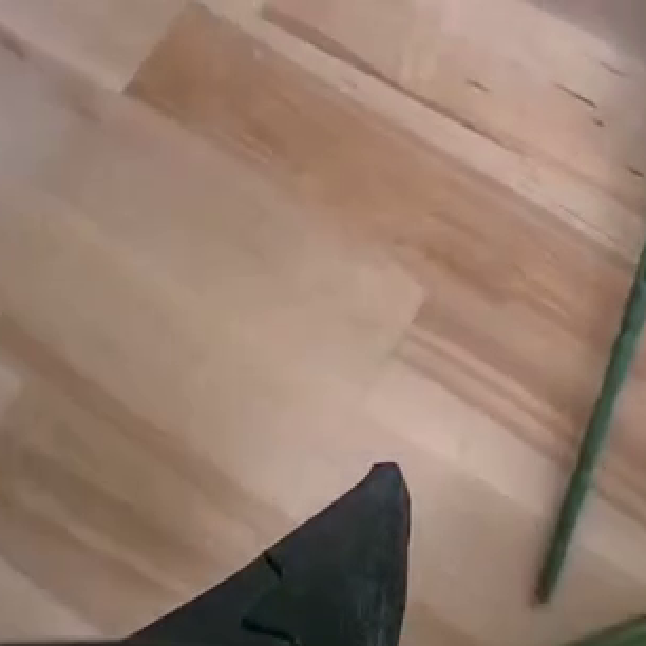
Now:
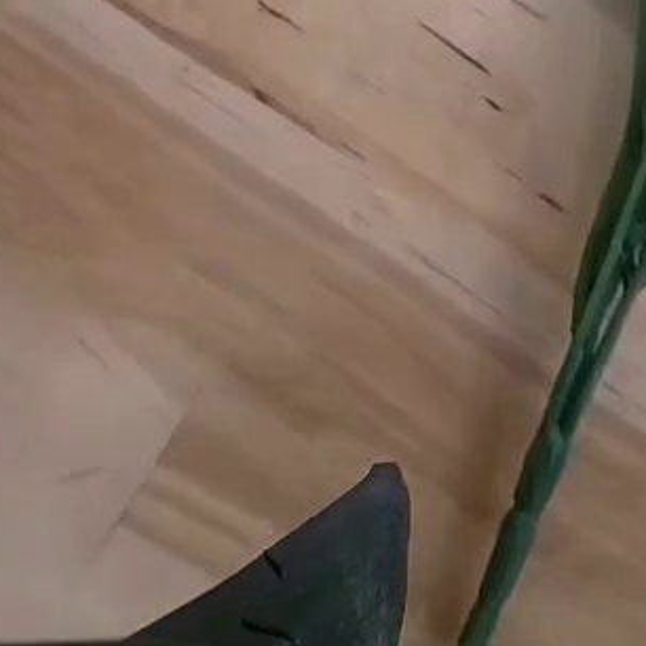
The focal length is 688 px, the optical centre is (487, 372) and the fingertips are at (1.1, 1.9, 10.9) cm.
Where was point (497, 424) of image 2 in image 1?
[608, 296]
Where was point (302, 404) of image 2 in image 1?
[495, 288]
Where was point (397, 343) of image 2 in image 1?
[549, 254]
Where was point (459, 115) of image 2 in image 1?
[579, 130]
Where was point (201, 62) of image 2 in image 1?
[439, 112]
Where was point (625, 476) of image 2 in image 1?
out of view
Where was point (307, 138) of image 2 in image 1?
[495, 146]
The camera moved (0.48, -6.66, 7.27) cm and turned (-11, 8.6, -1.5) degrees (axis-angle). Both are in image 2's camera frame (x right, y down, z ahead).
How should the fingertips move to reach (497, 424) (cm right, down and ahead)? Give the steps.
Match in image 1: (608, 296)
Lens distortion: small
Without the rotation = (608, 296) rotated by (11, -8.6, 1.5) degrees = (510, 162)
Shift in y = 162 - 424 = -262 px
Pixels from centre = 162 - 372 = -210 px
Depth = (focal length * move down - pixels from centre * move ahead) / shift = (688 * (-6.66) - (-210) * 7.27) / (-262) = (-4582.08 - (-1526.7)) / (-262) = -3055.38 / (-262) = 11.7 cm
Right of the camera = (x - centre x) * depth / focal length = (497 - 487) * 11.7 / 688 = 0.2 cm
Down from the camera = (y - centre y) * depth / focal length = (424 - 372) * 11.7 / 688 = 0.9 cm
From the fingertips = (right, down, depth) - fingertips = (0.2, 0.9, 11.7) - (1.1, 1.9, 10.9) = (-0.9, -1.0, 0.8) cm
Would closing now pinch that exact spot? maybe
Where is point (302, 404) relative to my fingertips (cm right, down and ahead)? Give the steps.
Match in image 1: (495, 288)
Lens distortion: small
Without the rotation = (495, 288) rotated by (11, -8.6, 1.5) degrees = (393, 146)
Shift in y = 146 - 404 = -258 px
Pixels from centre = 146 - 372 = -226 px
Depth = (focal length * move down - pixels from centre * move ahead) / shift = (688 * (-6.66) - (-226) * 7.27) / (-258) = (-4582.08 - (-1643.02)) / (-258) = -2939.06 / (-258) = 11.4 cm
Right of the camera = (x - centre x) * depth / focal length = (302 - 487) * 11.4 / 688 = -3.1 cm
Down from the camera = (y - centre y) * depth / focal length = (404 - 372) * 11.4 / 688 = 0.5 cm
From the fingertips = (right, down, depth) - fingertips = (-3.1, 0.5, 11.4) - (1.1, 1.9, 10.9) = (-4.2, -1.4, 0.5) cm
Would closing now pinch that exact spot? maybe
